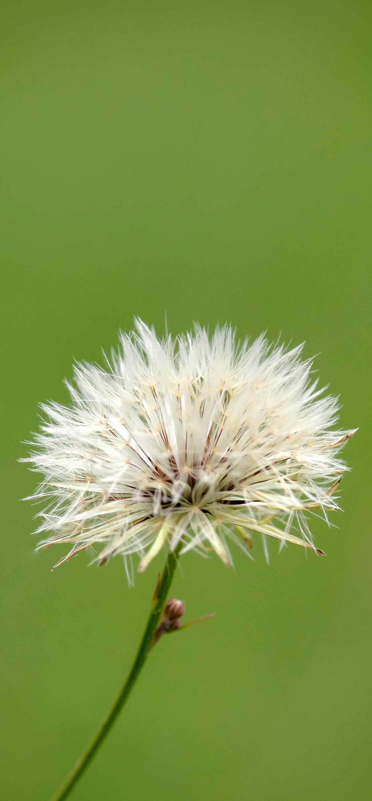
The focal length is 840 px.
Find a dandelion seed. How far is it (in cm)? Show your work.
Location: (188, 450)
Opposite edges: (34, 469), (349, 431)
Size in pixels = sqrt((349 - 34)^2 + (469 - 431)^2) = 317 px
Actual size ≈ 2.9 cm
Distance from the camera = focal length * actual size / size in pixels = 840 * 2.9 / 317 = 7.7 cm
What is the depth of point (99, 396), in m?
0.080
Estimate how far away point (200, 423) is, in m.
0.076
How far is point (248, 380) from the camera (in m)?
0.078
